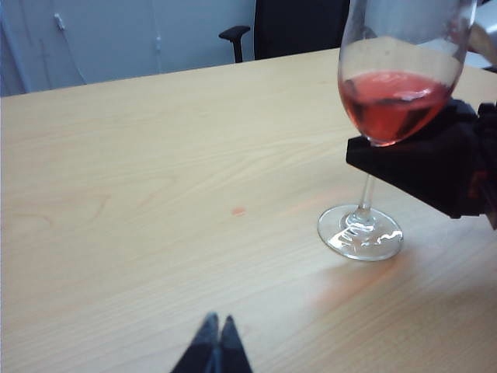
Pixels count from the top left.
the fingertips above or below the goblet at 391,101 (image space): below
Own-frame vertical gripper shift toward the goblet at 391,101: up
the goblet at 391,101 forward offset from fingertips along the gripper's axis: 135 mm
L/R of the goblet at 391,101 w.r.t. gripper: right
